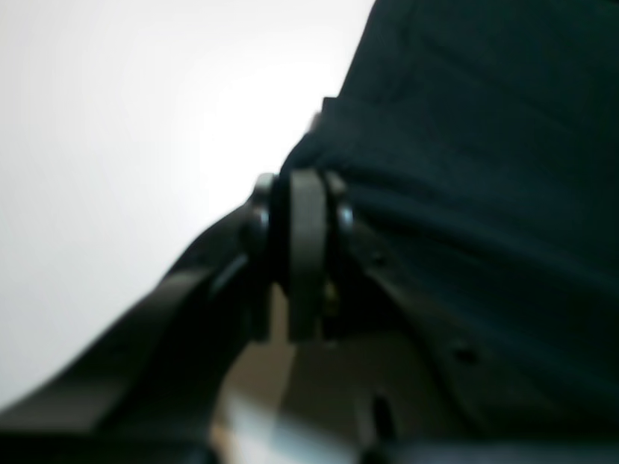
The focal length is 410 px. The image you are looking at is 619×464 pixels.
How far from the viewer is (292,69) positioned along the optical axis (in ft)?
0.723

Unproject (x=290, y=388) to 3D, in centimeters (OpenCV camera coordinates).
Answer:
(-0.9, 6.7, 17.5)

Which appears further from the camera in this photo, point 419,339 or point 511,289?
point 511,289

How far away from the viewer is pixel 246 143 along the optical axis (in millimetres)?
201

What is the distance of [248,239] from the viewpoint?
9.5 cm

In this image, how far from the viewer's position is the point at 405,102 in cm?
22.8

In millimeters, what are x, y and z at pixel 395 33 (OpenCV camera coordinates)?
(51, -119, 243)

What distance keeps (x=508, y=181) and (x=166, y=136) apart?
182 millimetres

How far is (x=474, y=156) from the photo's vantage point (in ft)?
0.747

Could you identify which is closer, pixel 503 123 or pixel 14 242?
pixel 14 242

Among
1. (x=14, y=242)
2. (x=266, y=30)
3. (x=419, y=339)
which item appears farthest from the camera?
(x=266, y=30)

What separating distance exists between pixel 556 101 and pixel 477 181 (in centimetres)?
9.0

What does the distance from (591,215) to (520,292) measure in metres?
0.074

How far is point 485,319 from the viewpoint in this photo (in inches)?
7.74

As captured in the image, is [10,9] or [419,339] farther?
[10,9]

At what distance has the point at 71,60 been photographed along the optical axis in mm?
191

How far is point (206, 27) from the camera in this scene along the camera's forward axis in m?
0.215

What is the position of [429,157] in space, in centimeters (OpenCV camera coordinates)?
(6.3, -4.0, 21.8)

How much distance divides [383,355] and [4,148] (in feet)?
0.611

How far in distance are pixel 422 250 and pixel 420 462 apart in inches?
6.62

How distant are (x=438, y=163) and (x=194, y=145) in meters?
0.127

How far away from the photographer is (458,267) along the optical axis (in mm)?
202

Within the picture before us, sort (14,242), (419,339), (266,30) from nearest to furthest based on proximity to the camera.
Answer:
(419,339) → (14,242) → (266,30)
